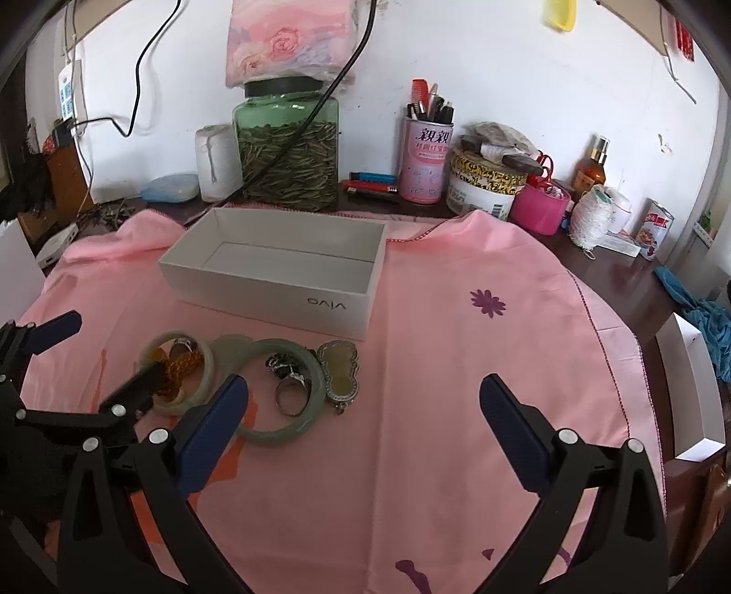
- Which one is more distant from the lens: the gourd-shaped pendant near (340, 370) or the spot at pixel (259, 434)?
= gourd-shaped pendant near (340, 370)
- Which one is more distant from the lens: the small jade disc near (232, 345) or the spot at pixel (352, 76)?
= spot at pixel (352, 76)
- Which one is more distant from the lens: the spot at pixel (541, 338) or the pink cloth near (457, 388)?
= spot at pixel (541, 338)
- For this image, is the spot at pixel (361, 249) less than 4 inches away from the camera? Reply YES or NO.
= NO.
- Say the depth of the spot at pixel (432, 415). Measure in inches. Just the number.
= 6.5
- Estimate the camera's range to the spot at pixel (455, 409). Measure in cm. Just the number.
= 16.8
